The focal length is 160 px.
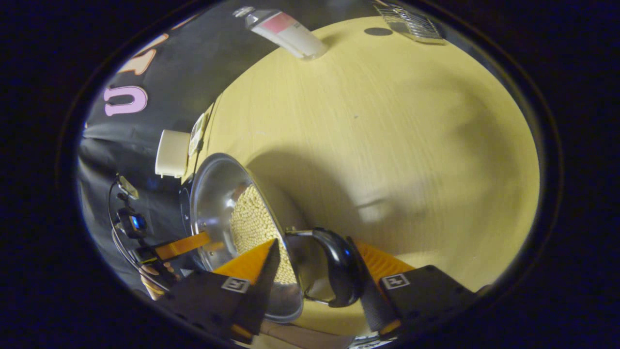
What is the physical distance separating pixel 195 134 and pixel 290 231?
616 millimetres

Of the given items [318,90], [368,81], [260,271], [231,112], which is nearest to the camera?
[260,271]

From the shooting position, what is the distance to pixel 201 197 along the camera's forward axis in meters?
0.24

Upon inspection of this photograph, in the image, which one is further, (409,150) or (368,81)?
(368,81)

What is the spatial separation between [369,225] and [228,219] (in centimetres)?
26.1

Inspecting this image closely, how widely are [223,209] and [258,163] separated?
134 millimetres

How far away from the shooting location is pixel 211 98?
1.343ft

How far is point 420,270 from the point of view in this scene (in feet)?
0.18

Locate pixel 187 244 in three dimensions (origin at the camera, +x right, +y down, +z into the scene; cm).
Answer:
(-23.9, 14.4, 20.3)

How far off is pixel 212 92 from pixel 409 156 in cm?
59.9

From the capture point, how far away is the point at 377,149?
13.9 centimetres

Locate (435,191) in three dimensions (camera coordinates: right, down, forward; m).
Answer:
(0.111, 0.013, 0.105)

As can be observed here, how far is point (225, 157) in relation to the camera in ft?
0.57

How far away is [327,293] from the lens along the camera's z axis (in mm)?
147

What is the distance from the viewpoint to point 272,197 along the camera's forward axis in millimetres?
127

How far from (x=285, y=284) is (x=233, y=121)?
0.39m

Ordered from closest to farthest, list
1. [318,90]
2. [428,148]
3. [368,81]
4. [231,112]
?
[428,148], [368,81], [318,90], [231,112]

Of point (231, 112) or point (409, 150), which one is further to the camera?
point (231, 112)

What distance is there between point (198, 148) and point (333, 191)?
1.422 ft

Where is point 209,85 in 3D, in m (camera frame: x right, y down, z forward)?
(-0.336, -0.349, 0.337)

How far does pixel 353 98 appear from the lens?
0.15m

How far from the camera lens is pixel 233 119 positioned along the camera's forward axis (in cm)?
31.1
